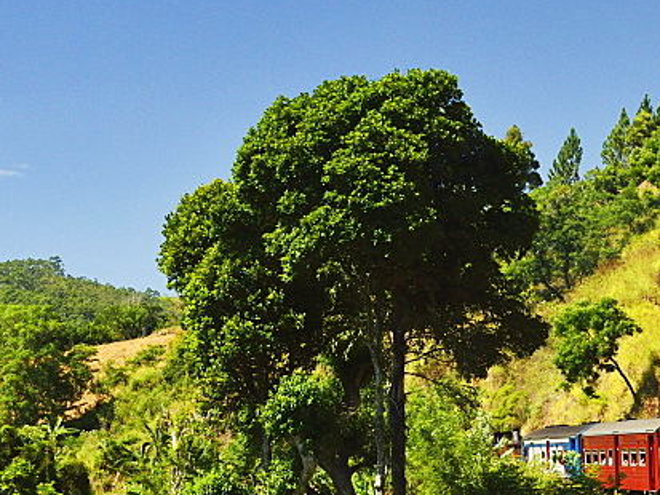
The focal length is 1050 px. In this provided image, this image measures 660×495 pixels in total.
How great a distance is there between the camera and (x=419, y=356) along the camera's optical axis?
74.1 ft

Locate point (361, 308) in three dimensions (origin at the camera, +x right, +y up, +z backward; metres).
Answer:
(0.64, -1.22, -20.79)

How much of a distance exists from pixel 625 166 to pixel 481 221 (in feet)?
201

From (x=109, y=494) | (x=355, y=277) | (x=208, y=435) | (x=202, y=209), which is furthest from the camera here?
(x=109, y=494)

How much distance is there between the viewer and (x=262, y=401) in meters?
22.6

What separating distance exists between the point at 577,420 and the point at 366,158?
28.6m

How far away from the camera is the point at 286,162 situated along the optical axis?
1996 cm

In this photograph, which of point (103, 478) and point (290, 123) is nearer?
point (290, 123)

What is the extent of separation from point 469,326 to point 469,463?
506 centimetres

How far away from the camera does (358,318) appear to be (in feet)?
70.6

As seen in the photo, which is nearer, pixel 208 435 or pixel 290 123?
pixel 290 123

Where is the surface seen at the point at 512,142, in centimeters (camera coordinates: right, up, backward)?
(378, 217, -2171)

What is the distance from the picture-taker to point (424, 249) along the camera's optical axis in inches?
750

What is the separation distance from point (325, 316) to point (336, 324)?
29cm

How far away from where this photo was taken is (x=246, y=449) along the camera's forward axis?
75.4 feet

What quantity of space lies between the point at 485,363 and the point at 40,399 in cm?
4555

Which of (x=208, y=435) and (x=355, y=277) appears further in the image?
(x=208, y=435)

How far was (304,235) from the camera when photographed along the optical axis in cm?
1911

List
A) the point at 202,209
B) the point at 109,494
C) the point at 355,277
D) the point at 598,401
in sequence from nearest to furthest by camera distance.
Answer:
the point at 355,277 < the point at 202,209 < the point at 598,401 < the point at 109,494

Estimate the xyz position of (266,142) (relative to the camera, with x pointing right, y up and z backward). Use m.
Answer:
(-1.26, 2.07, -20.67)

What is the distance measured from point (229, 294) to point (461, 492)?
27.6ft

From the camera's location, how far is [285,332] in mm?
21420

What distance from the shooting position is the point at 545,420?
46.3 metres
